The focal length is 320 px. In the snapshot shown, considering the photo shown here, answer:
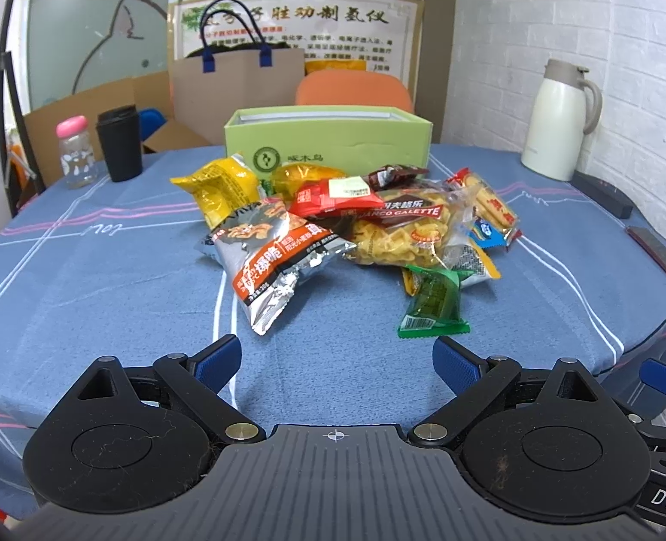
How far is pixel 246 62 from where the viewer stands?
80.8cm

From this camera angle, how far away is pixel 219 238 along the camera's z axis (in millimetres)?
240

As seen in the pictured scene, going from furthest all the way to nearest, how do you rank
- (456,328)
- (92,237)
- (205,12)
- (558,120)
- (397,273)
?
(205,12)
(558,120)
(92,237)
(397,273)
(456,328)

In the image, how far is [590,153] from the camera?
512 millimetres

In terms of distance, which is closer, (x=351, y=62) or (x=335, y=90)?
(x=335, y=90)

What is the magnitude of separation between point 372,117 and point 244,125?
26.6 centimetres

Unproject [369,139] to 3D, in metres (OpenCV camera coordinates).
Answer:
(0.049, -0.177, 0.405)

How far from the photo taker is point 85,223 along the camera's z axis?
1.112 feet

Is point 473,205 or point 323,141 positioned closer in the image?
point 473,205

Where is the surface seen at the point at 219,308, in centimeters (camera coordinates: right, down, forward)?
(-8.7, 2.9, 23.3)

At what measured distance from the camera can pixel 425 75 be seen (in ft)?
3.601

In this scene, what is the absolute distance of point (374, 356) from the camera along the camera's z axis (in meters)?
0.204

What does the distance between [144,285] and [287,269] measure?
0.141 meters

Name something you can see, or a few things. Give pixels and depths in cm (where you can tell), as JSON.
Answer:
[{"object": "pink cap", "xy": [72, 126]}, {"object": "open light-green cardboard box", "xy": [329, 136], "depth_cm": 39.2}, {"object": "black tumbler", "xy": [119, 144], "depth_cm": 42.4}, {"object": "small green transparent packet", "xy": [432, 303]}, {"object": "bench", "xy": [97, 269], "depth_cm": 26.5}, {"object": "yellow crinkled packet", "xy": [220, 189], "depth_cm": 29.2}]

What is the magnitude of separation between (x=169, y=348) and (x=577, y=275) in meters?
0.391

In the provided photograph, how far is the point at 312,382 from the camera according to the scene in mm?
186

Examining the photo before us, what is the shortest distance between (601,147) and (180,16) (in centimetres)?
140.3

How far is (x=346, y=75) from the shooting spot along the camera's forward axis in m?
0.813
